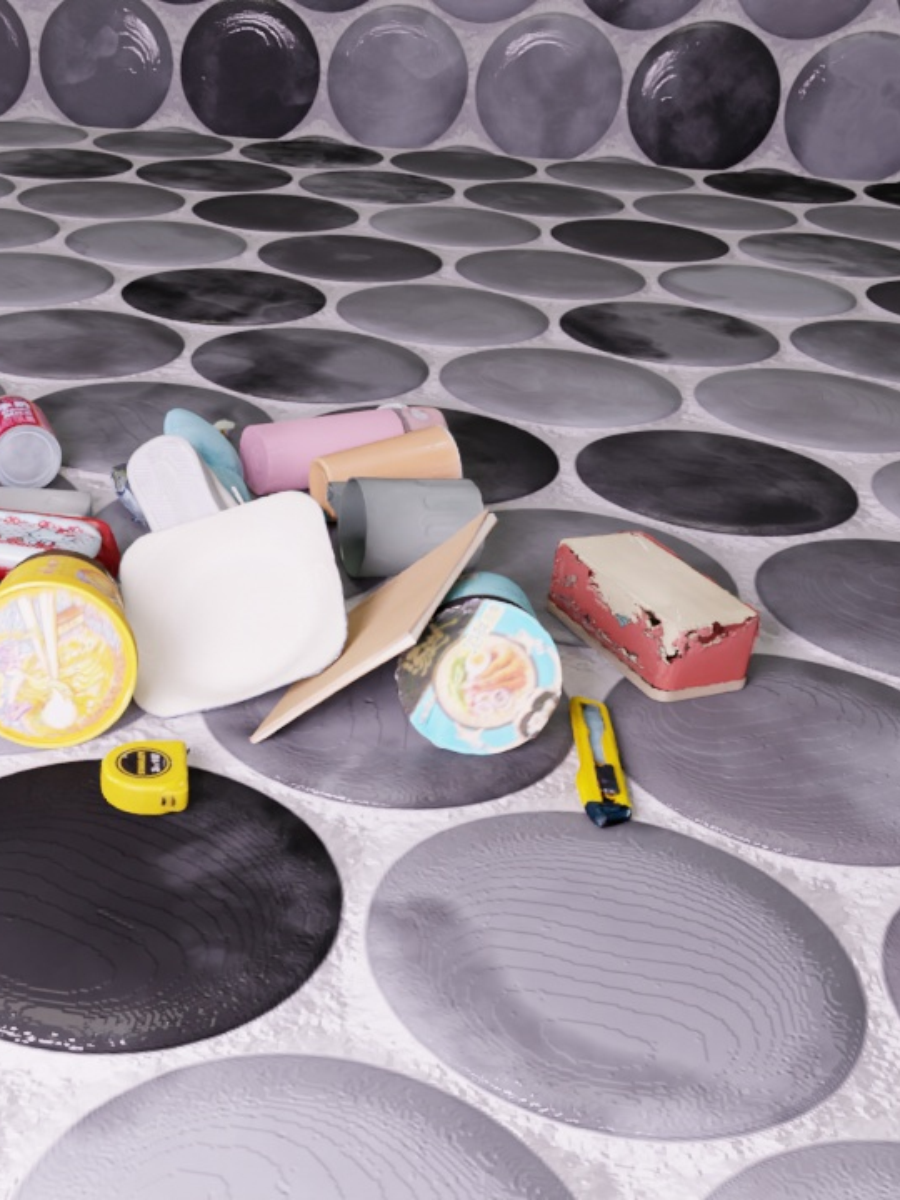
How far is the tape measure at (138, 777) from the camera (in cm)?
96.7
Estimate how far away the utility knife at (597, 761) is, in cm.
102.5
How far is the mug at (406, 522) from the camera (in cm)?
128.6
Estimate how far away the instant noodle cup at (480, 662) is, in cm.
107.2
